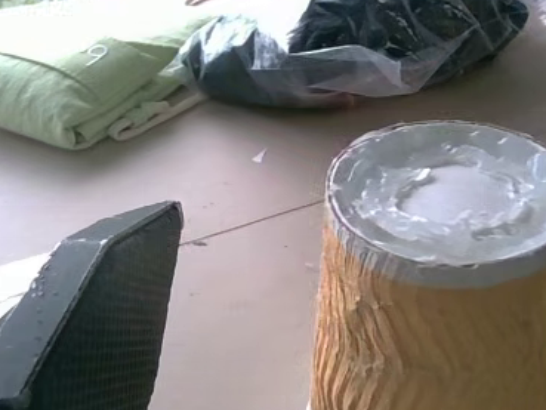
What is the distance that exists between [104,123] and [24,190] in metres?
0.057

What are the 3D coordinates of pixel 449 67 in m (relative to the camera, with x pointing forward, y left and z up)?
(0.343, -0.106, 0.083)

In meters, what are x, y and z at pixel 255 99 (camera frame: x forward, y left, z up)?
(0.344, 0.010, 0.061)

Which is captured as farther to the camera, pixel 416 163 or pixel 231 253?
pixel 231 253

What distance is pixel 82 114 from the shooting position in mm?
320

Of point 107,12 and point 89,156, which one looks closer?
point 89,156

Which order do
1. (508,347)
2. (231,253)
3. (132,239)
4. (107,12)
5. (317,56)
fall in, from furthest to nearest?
(107,12), (317,56), (231,253), (508,347), (132,239)

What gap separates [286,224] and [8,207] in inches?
5.24

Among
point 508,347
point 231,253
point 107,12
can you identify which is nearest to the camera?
point 508,347

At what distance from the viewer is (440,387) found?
0.118 meters

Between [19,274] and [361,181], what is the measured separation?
171 mm

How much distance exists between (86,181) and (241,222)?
0.297ft

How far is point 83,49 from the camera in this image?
337mm

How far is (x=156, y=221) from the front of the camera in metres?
0.094

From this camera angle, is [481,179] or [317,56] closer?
[481,179]

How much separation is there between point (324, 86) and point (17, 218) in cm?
16.1

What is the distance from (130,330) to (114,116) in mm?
271

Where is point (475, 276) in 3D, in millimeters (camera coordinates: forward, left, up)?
(106, -37, -13)

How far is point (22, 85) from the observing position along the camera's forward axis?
0.333 m

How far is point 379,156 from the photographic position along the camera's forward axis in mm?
131

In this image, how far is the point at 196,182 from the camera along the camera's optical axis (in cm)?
29.0

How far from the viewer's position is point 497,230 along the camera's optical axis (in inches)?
4.35

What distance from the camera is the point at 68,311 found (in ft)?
0.223
